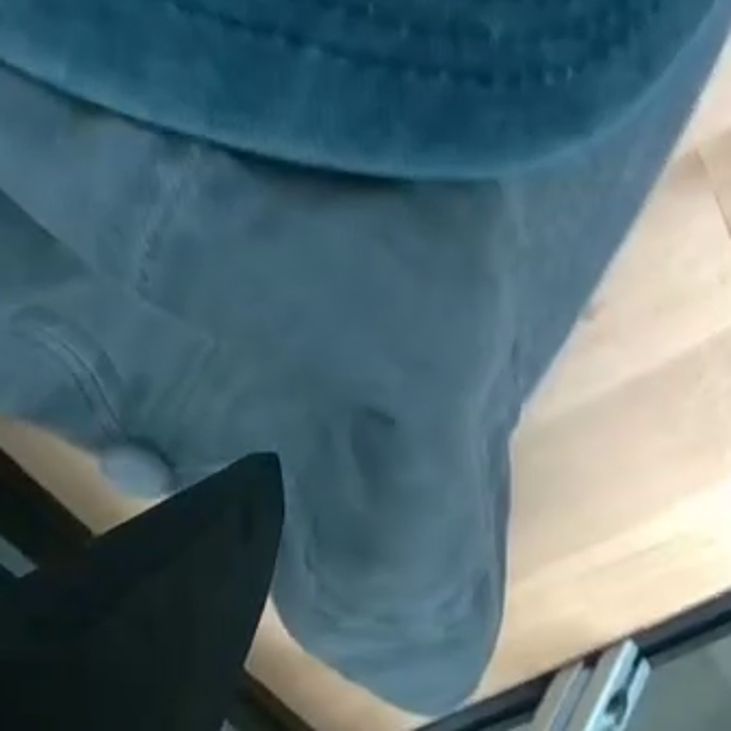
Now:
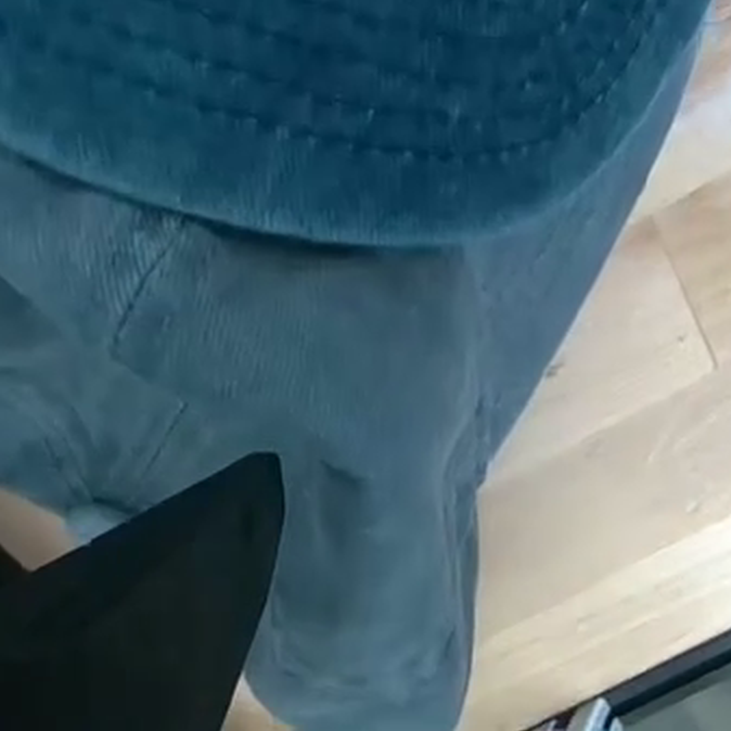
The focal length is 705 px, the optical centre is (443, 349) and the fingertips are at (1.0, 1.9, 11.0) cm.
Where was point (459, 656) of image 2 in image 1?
[492, 598]
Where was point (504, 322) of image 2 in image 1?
[542, 261]
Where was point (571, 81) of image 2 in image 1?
out of view
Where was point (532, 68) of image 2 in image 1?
out of view
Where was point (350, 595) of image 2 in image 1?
[383, 537]
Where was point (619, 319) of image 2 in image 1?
[661, 259]
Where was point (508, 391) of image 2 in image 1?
[544, 334]
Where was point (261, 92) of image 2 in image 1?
[289, 6]
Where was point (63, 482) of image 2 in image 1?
[96, 422]
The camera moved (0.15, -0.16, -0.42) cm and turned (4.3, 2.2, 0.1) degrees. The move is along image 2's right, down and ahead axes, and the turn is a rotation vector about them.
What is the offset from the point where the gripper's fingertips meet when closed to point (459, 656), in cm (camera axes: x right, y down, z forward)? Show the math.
Same point in image 1: (492, 598)
Lens distortion: small
Corrected for the turn = (492, 598) rotated by (-4.3, -2.2, -0.1) degrees = (466, 659)
Disparity in x = 466 - 459 = 7 px, too small to triangulate
Depth: about 14.2 cm
Right of the camera = (x - centre x) * depth / focal length = (459 - 443) * 14.2 / 705 = 0.3 cm
Down from the camera = (y - centre y) * depth / focal length = (656 - 349) * 14.2 / 705 = 6.2 cm
From the fingertips = (right, down, depth) - fingertips = (0.3, 6.2, 14.2) - (1.0, 1.9, 11.0) = (-0.7, 4.3, 3.2) cm
Between the fingers? no
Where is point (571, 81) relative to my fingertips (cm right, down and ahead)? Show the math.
Same point in image 1: out of view, so can't triangulate
Depth: about 11.1 cm
Right of the camera = (x - centre x) * depth / focal length = (571 - 443) * 11.1 / 705 = 2.0 cm
Down from the camera = (y - centre y) * depth / focal length = (81 - 349) * 11.1 / 705 = -4.2 cm
From the fingertips = (right, down, depth) - fingertips = (2.0, -4.2, 11.1) - (1.0, 1.9, 11.0) = (1.0, -6.1, 0.1) cm
Between the fingers? no
